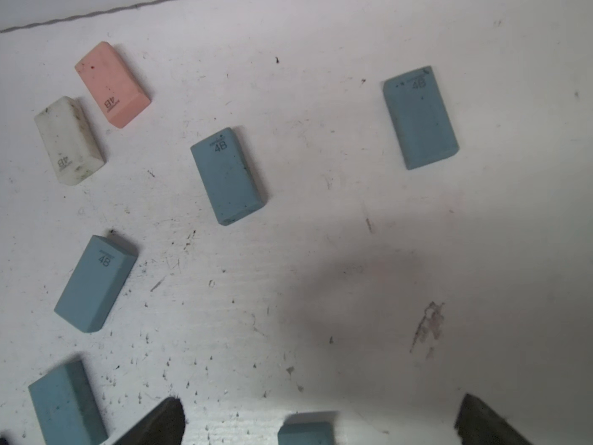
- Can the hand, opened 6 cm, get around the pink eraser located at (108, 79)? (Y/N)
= Y.
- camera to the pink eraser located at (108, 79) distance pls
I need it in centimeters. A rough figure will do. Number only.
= 17
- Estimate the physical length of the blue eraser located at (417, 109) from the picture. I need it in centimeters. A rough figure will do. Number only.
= 5
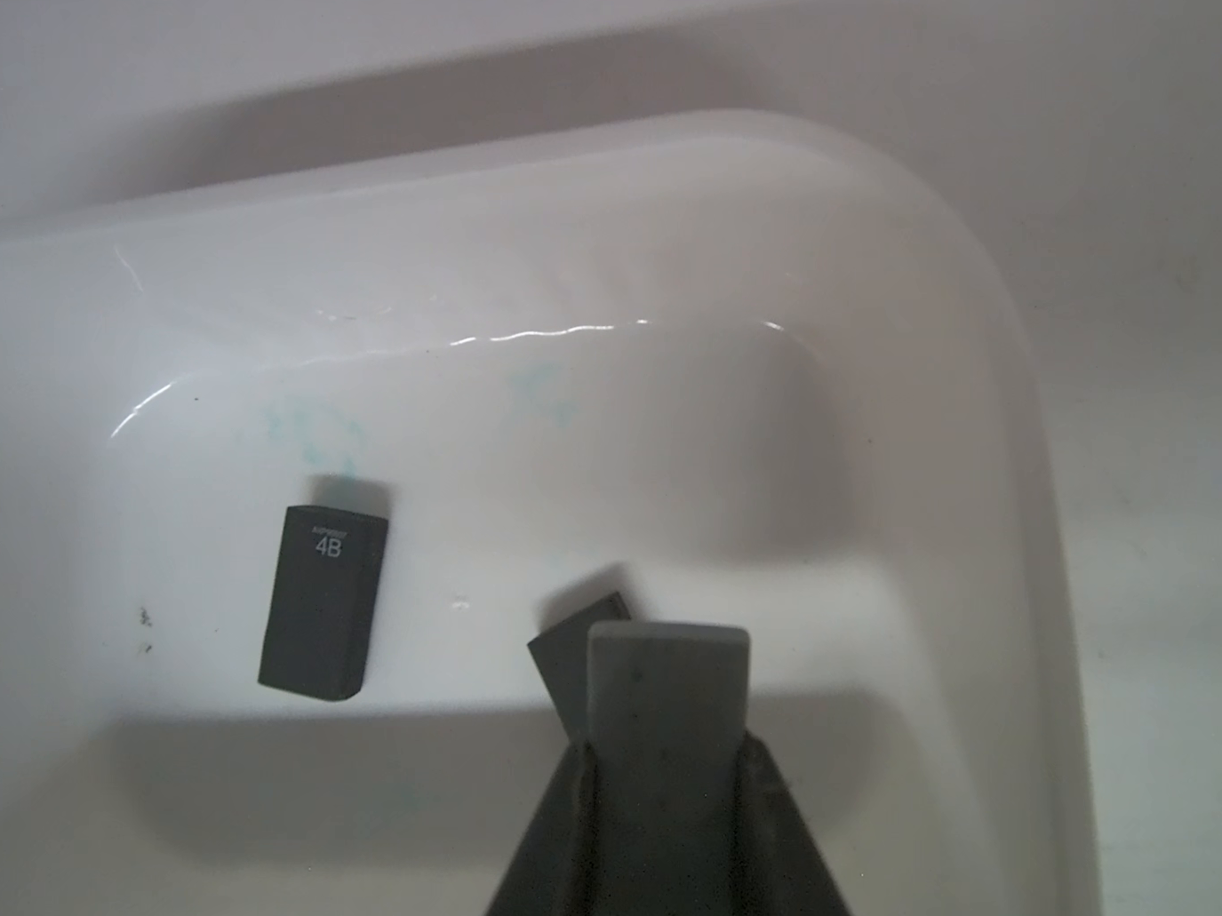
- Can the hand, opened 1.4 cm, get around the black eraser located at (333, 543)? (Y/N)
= N.
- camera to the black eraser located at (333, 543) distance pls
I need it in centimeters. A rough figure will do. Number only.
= 16
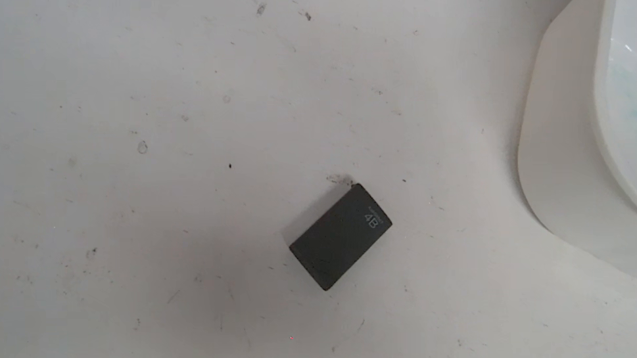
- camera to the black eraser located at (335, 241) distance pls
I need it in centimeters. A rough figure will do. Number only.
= 20
